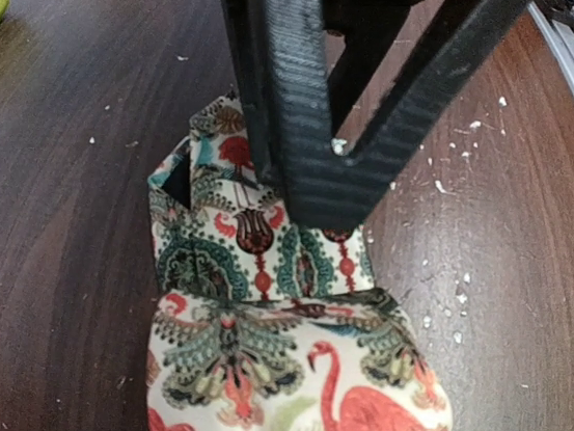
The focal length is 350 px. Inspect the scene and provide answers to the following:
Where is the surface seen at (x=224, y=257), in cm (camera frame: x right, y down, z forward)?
(-2.0, 1.3, 11.0)

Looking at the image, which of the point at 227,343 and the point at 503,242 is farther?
the point at 503,242

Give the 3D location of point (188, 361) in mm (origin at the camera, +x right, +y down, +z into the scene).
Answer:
(-20, 29, 64)

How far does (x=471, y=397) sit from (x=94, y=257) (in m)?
0.15

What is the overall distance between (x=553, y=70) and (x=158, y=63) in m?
0.26

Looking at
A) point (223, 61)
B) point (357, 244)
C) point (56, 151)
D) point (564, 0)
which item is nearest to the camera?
point (357, 244)

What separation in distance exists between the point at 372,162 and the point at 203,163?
7.5cm

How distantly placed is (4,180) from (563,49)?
38.4cm

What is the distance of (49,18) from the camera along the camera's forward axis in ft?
0.71

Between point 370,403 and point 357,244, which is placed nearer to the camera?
point 370,403

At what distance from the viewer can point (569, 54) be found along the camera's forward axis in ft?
0.62

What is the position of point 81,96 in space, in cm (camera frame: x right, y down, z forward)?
(-11.6, -6.7, 16.7)

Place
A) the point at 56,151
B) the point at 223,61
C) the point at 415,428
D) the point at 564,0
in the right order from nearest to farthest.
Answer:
1. the point at 415,428
2. the point at 56,151
3. the point at 223,61
4. the point at 564,0

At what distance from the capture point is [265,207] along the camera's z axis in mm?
118

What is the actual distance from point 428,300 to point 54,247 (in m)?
0.15

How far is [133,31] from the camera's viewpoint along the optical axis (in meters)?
0.19

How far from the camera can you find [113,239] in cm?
12.8

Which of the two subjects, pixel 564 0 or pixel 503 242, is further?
pixel 564 0

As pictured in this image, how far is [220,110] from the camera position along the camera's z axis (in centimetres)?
13.3

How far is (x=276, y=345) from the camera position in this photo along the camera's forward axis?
0.208 ft

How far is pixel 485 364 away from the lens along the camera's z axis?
0.338 feet

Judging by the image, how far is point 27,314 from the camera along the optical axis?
0.11m

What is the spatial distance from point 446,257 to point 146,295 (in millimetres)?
112
